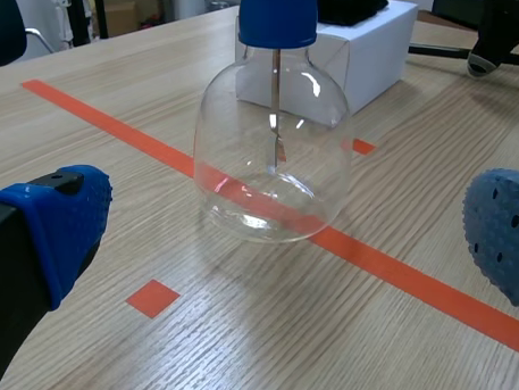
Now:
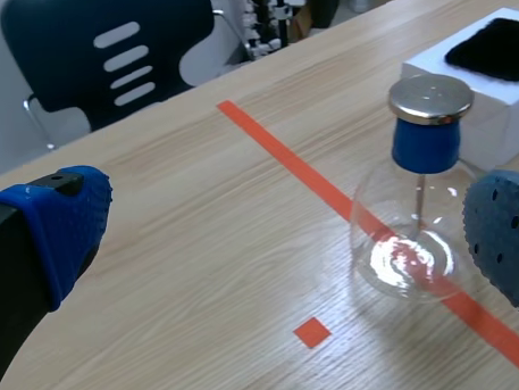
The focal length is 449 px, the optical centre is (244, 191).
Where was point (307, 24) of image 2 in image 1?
hidden
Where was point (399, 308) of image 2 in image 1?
[264, 254]
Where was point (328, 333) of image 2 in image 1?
[176, 296]
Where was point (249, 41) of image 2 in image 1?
hidden
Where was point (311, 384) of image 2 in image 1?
[157, 362]
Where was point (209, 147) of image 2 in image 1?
[7, 120]
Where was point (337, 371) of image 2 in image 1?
[193, 338]
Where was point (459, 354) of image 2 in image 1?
[342, 290]
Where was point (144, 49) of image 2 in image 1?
out of view
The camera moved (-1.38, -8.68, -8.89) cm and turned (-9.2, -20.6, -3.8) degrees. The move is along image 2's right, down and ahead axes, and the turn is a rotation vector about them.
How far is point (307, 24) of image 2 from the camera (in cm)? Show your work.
In image 1: hidden, so can't triangulate
Estimated depth ≈ 225.9 cm
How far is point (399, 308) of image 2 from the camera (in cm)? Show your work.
In image 1: (264, 254)
Lens distortion: small
Corrected for the turn = (264, 254) rotated by (9.2, 20.6, 3.8) degrees = (433, 190)
Shift in y = 190 - 308 = -118 px
Pixels from centre = 190 - 191 = -1 px
Depth = (focal length × move down - pixels from centre × move ahead) / shift = (449 × (-8.68) - (-1) × (-8.89)) / (-118) = (-3897.32 - 8.89) / (-118) = -3906.21 / (-118) = 33.1 cm
